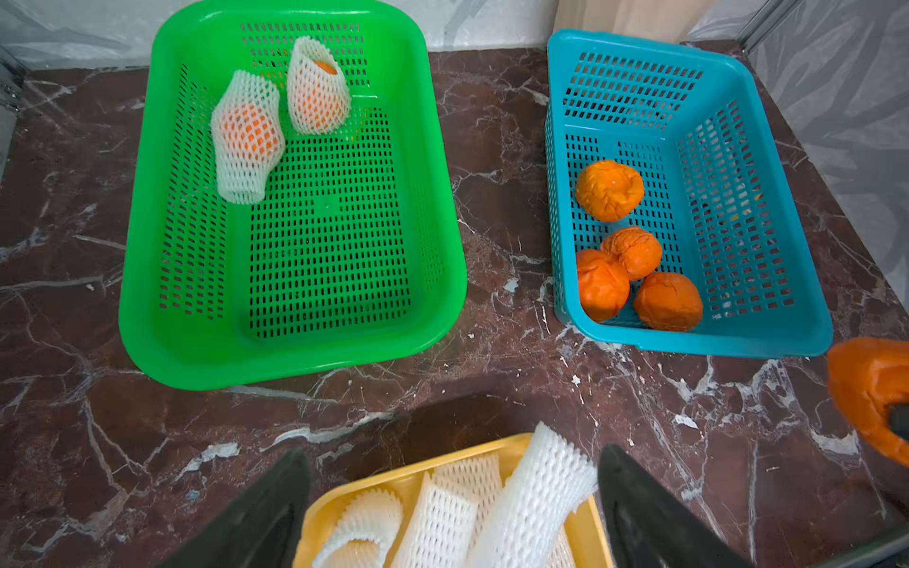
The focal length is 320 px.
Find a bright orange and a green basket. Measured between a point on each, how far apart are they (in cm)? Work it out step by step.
Bright orange: pixel (610, 184), depth ~ 38.5 cm
Green basket: pixel (320, 279), depth ~ 35.3 cm
Offset in the image plane ~ 35.4 cm
Depth offset = 38.5 - 35.3 = 3.2 cm
Straight-line distance = sqrt(offset in the image plane**2 + depth offset**2) = sqrt(35.4**2 + 3.2**2) = 35.5 cm
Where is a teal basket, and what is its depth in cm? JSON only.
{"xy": [658, 107], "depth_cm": 44.3}
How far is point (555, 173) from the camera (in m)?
0.315
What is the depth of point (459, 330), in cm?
36.0
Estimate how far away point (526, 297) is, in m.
0.383
